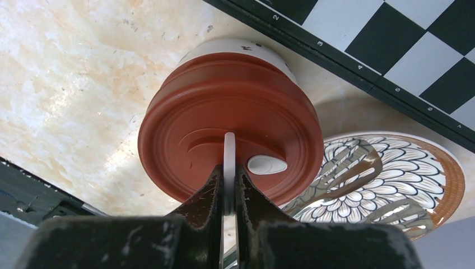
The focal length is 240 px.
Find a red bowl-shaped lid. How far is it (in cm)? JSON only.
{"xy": [226, 93], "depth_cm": 12.3}
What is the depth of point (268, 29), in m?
0.161
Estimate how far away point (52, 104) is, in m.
0.237
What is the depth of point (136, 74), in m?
0.211
